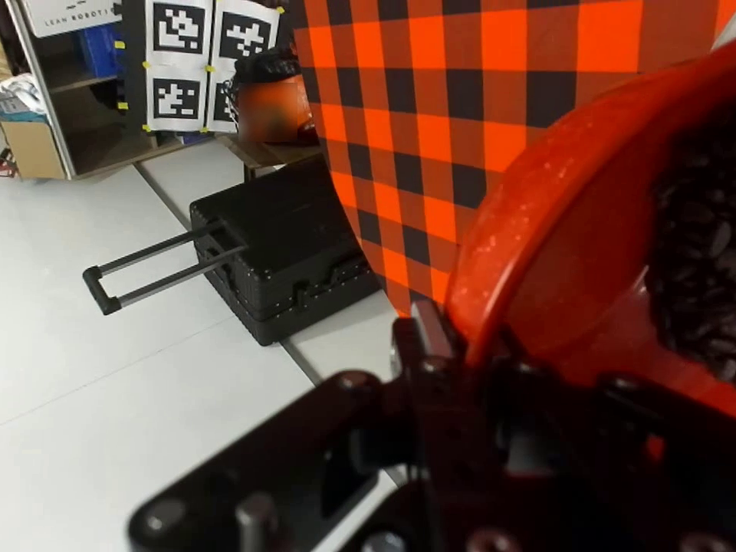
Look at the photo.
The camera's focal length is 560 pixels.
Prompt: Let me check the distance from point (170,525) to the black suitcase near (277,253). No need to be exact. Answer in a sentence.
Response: The direct distance between point (170,525) and the black suitcase near (277,253) works out to 1.5 m.

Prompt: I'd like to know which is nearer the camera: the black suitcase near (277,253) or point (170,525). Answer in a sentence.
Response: Of the black suitcase near (277,253) and point (170,525), the camera is closer to point (170,525).

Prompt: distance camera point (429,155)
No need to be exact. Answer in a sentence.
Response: In this image, the depth of point (429,155) is roughly 0.5 m.

